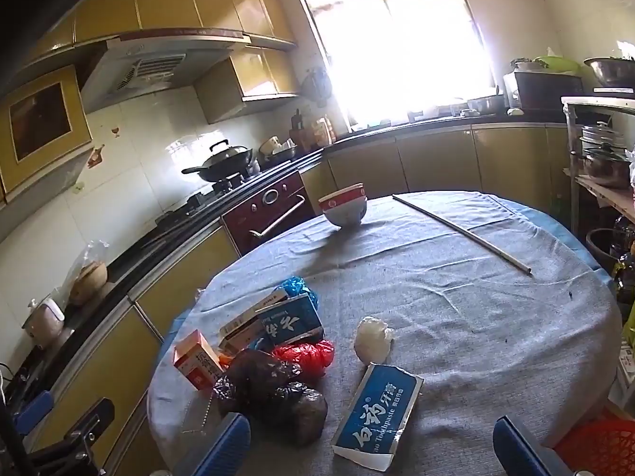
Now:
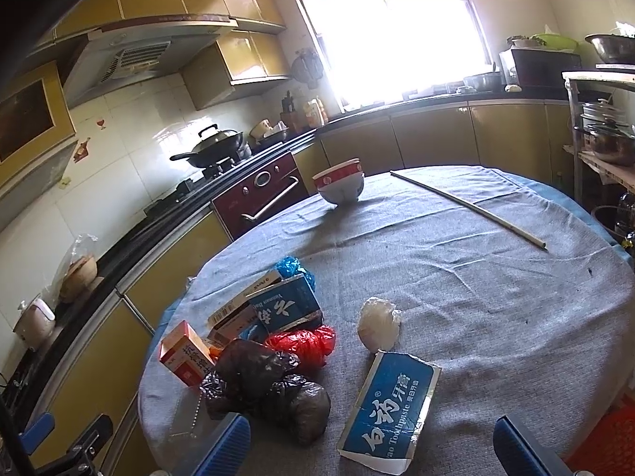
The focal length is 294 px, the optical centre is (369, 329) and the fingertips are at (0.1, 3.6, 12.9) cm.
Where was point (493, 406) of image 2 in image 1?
[470, 414]
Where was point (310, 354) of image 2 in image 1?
[311, 365]
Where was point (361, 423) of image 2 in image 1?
[352, 423]
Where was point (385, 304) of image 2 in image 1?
[378, 323]
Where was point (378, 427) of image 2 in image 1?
[367, 427]
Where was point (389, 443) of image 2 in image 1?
[376, 440]
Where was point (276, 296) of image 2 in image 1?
[282, 313]
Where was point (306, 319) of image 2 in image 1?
[309, 334]
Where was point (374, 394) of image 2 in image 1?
[364, 400]
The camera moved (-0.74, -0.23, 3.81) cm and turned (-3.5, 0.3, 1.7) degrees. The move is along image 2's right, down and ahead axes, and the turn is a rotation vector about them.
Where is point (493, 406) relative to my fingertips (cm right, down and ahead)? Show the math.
Same point in image 1: (470, 414)
Lens distortion: too large to triangulate
Depth ≈ 21.7 cm
Right of the camera ≈ 10.1 cm
Down from the camera ≈ 6.3 cm
From the fingertips = (right, down, depth) - fingertips = (10.1, 6.3, 21.7) - (0.1, 3.6, 12.9) = (10.0, 2.7, 8.8) cm
Between the fingers? no
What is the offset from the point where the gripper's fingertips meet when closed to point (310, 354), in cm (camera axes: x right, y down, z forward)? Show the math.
Same point in image 1: (311, 365)
Lens distortion: small
With the camera's turn undone = (311, 365) rotated by (3.5, -0.3, -1.7) degrees = (311, 349)
Parallax in y = 349 - 354 = -5 px, too small to triangulate
Depth ≈ 27.9 cm
Right of the camera = (x - centre x) · depth / focal length = (310 - 369) · 27.9 / 294 = -5.6 cm
Down from the camera = (y - centre y) · depth / focal length = (354 - 329) · 27.9 / 294 = 2.4 cm
From the fingertips = (right, down, depth) - fingertips = (-5.6, 2.4, 27.9) - (0.1, 3.6, 12.9) = (-5.7, -1.2, 15.0) cm
Between the fingers? no
